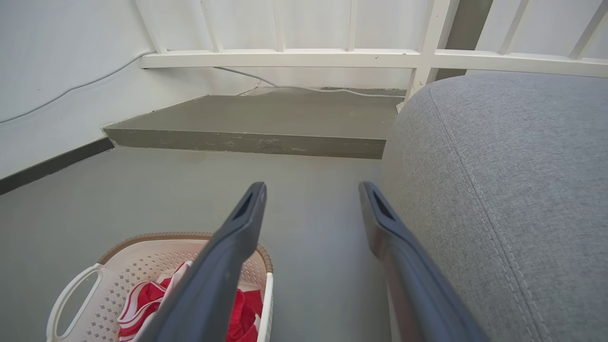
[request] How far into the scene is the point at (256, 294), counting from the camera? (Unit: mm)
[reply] 373 millimetres.
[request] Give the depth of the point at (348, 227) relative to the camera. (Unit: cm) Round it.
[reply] 53 centimetres.
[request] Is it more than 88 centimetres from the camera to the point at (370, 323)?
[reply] No.
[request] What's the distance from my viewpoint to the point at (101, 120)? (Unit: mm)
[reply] 756 millimetres.
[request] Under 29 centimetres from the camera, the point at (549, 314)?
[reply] Yes.
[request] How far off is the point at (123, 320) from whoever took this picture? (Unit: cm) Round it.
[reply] 36 centimetres.
